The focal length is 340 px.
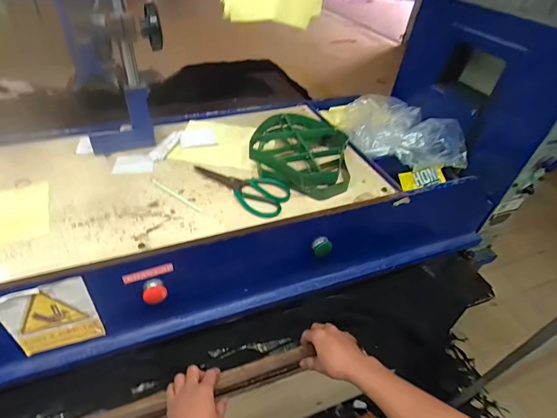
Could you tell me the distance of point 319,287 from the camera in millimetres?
733

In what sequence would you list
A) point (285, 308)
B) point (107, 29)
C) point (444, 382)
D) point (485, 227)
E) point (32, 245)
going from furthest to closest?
point (444, 382) > point (485, 227) > point (285, 308) > point (107, 29) > point (32, 245)

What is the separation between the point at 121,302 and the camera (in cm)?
59.9

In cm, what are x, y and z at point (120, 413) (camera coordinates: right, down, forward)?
(-28.1, 36.2, 57.3)

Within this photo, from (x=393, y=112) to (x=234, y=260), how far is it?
0.58 metres

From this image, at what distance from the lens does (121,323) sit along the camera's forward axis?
60.2 centimetres

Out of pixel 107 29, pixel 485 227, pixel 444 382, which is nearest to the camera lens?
pixel 107 29

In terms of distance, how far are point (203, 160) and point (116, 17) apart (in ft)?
1.02

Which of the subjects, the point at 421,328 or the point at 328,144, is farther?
the point at 421,328

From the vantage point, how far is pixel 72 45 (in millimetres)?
621

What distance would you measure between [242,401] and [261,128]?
1.23 meters

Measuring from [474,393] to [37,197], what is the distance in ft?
6.41

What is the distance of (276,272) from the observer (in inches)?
27.51

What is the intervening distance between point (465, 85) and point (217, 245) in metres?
0.79

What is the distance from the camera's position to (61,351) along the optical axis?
1.855 ft

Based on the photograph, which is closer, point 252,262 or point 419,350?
point 252,262

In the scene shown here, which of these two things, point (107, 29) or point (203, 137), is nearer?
point (107, 29)

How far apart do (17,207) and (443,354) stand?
6.206 ft

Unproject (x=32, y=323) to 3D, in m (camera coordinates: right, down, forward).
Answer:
(-0.392, 0.181, 0.502)

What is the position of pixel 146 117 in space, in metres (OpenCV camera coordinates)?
(-0.294, -0.202, 0.719)

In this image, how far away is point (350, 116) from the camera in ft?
2.90

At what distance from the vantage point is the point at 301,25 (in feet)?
2.66

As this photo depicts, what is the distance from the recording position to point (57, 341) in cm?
54.8
